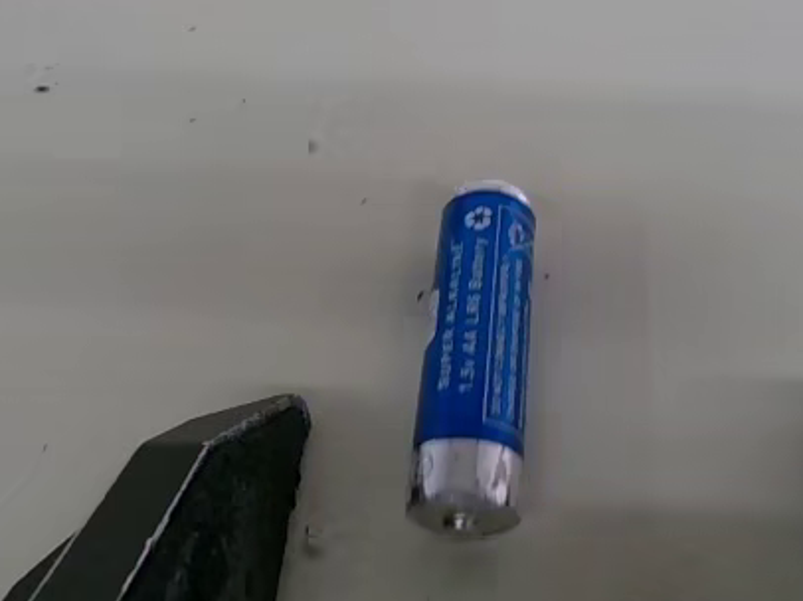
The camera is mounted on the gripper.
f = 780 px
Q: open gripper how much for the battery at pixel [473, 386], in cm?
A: 1.3 cm
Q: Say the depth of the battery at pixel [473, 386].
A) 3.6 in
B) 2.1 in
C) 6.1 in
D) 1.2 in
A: A
